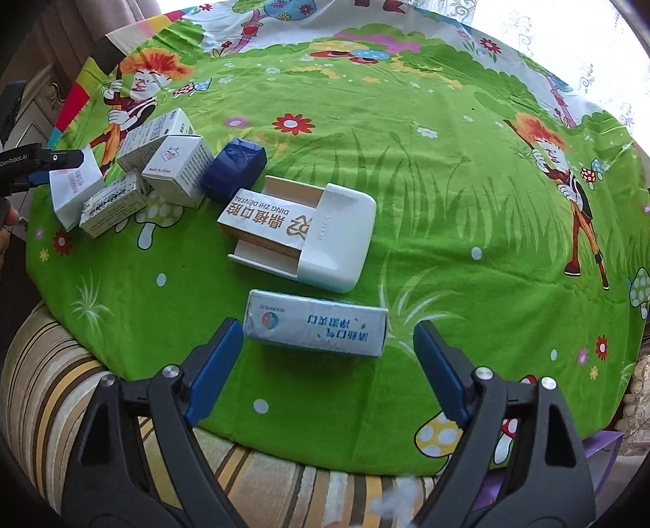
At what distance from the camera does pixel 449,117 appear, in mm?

219 millimeters

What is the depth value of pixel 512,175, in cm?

19.2 centimeters

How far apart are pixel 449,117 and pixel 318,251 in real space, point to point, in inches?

8.5 inches

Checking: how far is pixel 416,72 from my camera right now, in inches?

10.0 inches

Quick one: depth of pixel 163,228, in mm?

167 millimeters

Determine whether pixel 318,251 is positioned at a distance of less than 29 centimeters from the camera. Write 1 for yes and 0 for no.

1

